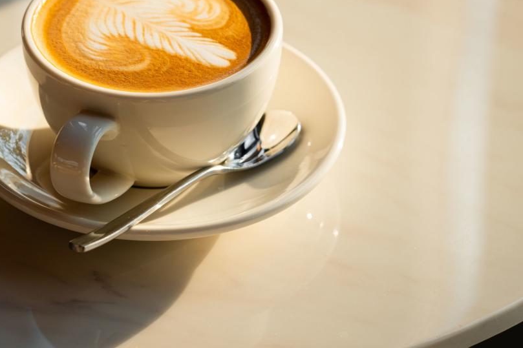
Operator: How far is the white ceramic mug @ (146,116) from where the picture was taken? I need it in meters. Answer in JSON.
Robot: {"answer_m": 0.442}
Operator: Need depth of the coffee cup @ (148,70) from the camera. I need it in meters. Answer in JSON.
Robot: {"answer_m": 0.463}
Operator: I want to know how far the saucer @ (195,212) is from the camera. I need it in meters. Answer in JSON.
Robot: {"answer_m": 0.458}
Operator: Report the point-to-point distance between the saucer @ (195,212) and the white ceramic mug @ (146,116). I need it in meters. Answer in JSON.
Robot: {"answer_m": 0.044}
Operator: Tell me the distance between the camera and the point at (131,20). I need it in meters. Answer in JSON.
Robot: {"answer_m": 0.492}
